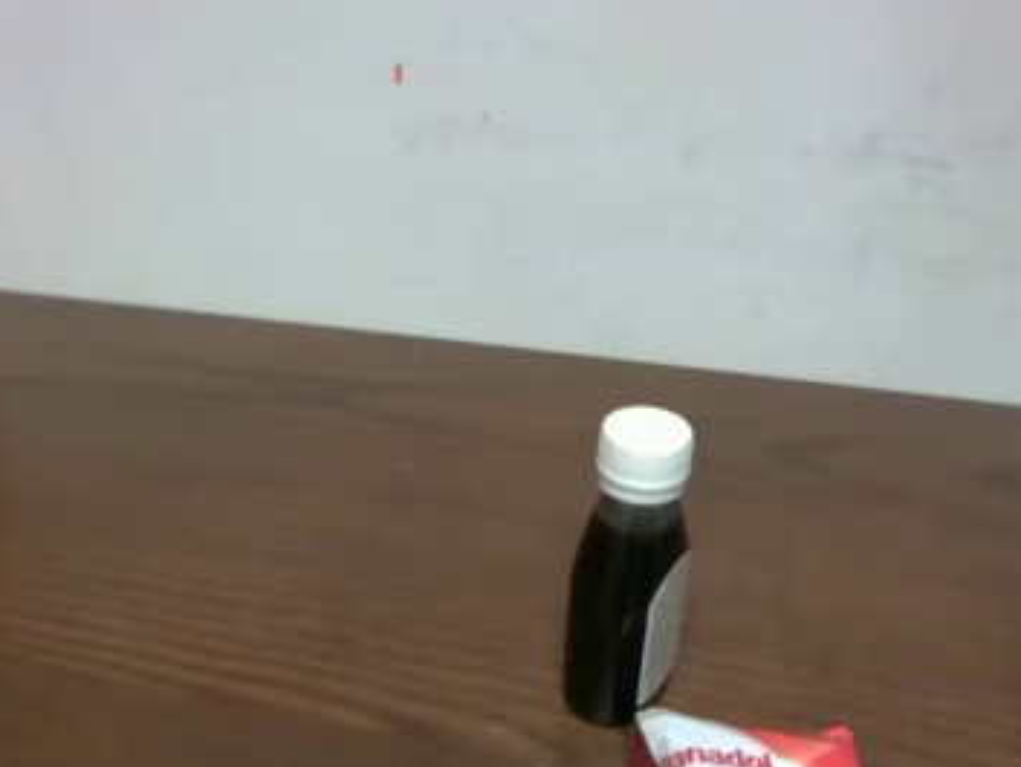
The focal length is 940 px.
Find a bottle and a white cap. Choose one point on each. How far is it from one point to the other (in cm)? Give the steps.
Bottle: pixel (629, 580), depth ≈ 31.1 cm
White cap: pixel (649, 438), depth ≈ 29.5 cm
Offset in the image plane ≈ 4.6 cm
Depth offset = 31.1 − 29.5 = 1.6 cm
Total distance = √(offset in the image plane² + depth offset²) = √(4.6² + 1.6²) = 4.9 cm
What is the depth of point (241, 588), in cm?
40.0
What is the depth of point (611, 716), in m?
0.336
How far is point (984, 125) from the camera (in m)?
0.514
